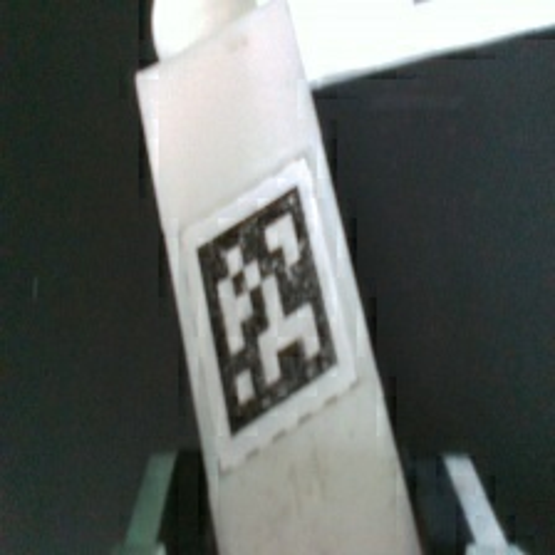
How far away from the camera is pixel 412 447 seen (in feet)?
0.309

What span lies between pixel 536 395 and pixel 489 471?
0.015 metres

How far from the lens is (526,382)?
0.303ft

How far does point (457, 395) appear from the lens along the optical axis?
95mm

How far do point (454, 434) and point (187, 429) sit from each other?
2.66 inches

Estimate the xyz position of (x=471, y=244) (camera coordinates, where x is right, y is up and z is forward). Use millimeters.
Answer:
(50, 4, 102)

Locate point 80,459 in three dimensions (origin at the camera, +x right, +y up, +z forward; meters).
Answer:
(-0.056, -0.029, 0.110)

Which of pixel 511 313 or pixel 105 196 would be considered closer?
pixel 511 313

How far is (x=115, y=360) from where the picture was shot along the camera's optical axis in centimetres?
11.5

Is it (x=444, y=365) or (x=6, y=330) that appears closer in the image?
(x=444, y=365)

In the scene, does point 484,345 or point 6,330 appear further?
point 6,330

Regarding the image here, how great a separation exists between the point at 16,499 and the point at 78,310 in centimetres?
3.4

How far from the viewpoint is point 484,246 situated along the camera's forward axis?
101 mm

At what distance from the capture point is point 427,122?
11.3 centimetres

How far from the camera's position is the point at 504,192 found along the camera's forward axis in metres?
0.104

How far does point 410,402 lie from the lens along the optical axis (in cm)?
9.7

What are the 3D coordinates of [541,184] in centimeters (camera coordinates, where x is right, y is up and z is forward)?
(6.8, 1.3, 10.2)

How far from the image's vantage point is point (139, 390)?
0.111 meters

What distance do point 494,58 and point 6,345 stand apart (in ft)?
0.510

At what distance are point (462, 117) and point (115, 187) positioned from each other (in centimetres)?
10.7
